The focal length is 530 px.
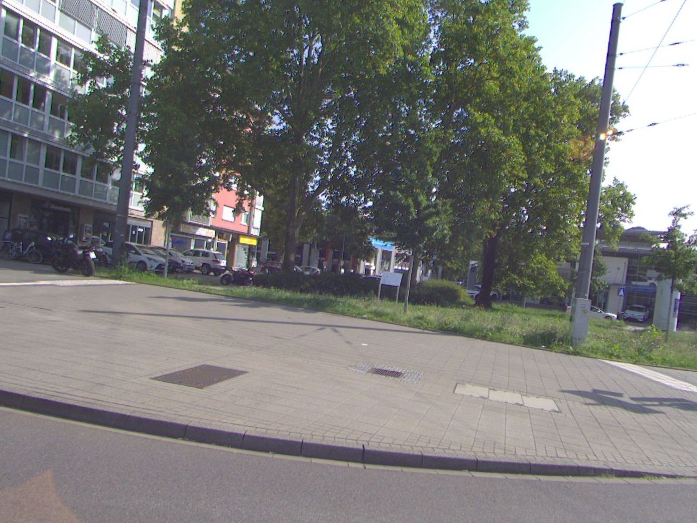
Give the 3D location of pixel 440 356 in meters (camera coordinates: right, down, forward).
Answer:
(1.96, 1.94, 10.91)

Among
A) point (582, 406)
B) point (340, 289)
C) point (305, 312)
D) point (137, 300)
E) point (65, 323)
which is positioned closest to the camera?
point (582, 406)

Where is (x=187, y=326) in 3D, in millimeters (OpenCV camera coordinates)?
(-3273, 1290, 10940)

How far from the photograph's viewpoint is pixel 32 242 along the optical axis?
2448cm

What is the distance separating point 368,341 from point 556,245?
2329 centimetres

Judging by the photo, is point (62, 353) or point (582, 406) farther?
point (582, 406)

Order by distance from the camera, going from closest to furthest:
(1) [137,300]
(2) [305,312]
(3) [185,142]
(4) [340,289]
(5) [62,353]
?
(5) [62,353] < (1) [137,300] < (2) [305,312] < (3) [185,142] < (4) [340,289]

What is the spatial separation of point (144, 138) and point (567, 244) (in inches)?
932

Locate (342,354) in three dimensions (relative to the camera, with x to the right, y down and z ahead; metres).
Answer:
(-0.11, 1.69, 9.74)

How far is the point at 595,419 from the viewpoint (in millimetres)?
7062

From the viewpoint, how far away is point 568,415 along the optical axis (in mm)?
7117

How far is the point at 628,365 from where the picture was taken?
1313 cm

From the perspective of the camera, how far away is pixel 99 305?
1253 cm

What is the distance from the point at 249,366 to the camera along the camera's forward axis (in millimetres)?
7754

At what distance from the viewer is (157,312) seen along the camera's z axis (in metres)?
12.4

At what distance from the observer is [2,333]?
315 inches

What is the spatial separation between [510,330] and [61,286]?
1305cm

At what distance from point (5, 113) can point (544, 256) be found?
3123cm

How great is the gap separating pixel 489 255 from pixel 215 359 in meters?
33.3

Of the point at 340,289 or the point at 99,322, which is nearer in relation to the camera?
the point at 99,322

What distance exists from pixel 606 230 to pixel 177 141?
27450 mm

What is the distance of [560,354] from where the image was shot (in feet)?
44.3

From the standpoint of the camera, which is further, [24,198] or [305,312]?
[24,198]
